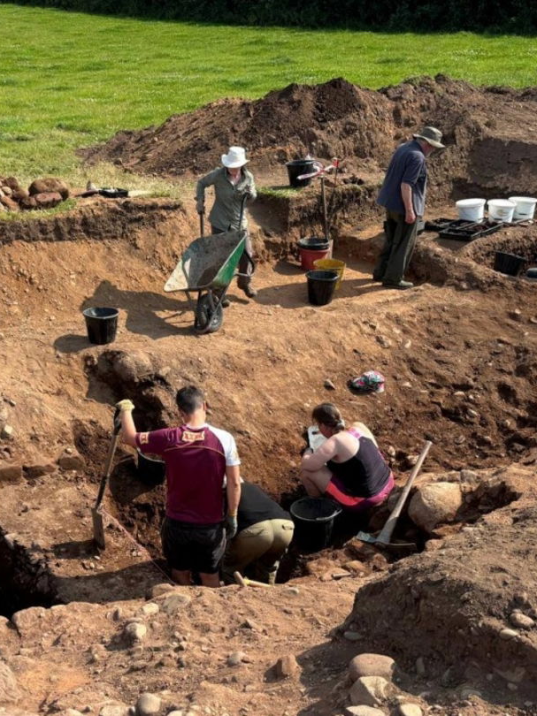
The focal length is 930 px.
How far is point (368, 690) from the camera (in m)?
4.50
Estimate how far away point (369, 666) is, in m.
4.71
